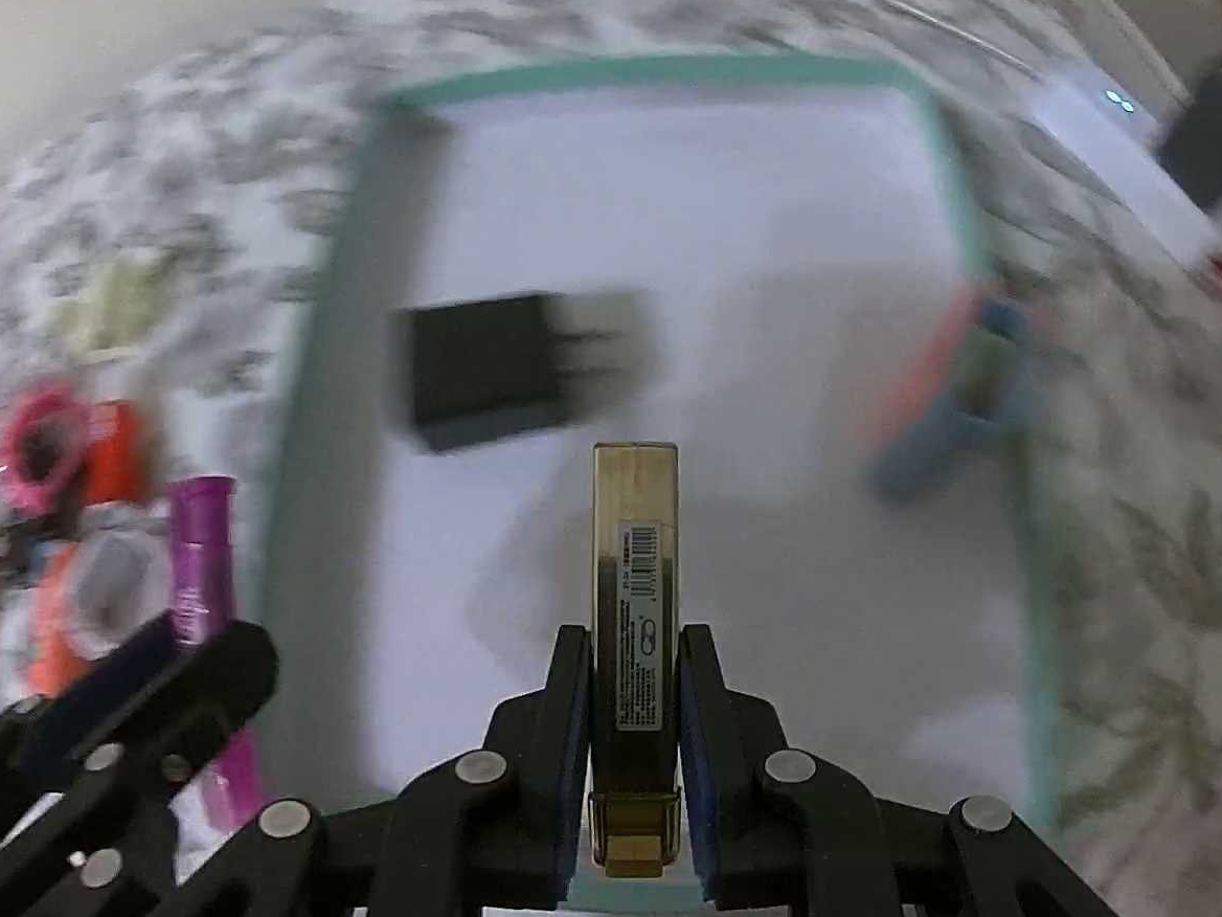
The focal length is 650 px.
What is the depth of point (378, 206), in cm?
23.7
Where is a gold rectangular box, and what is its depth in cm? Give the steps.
Location: (634, 495)
Edge pixels: (594, 660), (675, 660)
Apparent span = 675 - 594 = 81 px
Physical span ≈ 1.4 cm
Depth = focal length × physical span / apparent span = 650 × 1.4 / 81 = 11.2 cm
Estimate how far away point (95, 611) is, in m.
0.194
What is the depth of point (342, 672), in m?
0.191
